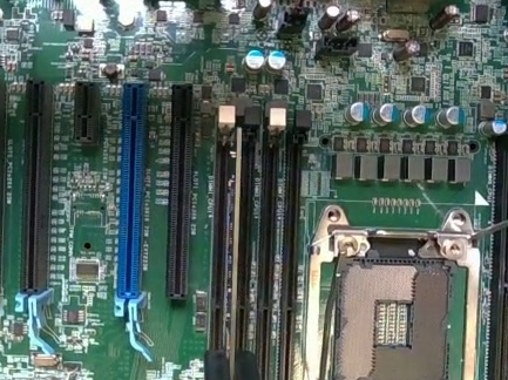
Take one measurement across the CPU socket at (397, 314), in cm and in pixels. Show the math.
True size ~ 7.7 cm
Edges: (305, 312), (477, 317)
Size in pixels = sqrt((477 - 305)**2 + (317 - 312)**2) = 172 px
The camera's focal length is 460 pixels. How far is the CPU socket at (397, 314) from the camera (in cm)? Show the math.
Depth = focal length * true size / size in pixels = 460 * 7.7 / 172 = 20.6 cm
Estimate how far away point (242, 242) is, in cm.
20.1
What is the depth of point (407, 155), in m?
0.202
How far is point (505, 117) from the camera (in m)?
0.204
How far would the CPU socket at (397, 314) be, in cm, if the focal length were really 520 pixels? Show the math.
Depth = focal length * true size / size in pixels = 520 * 7.7 / 172 = 23.3 cm
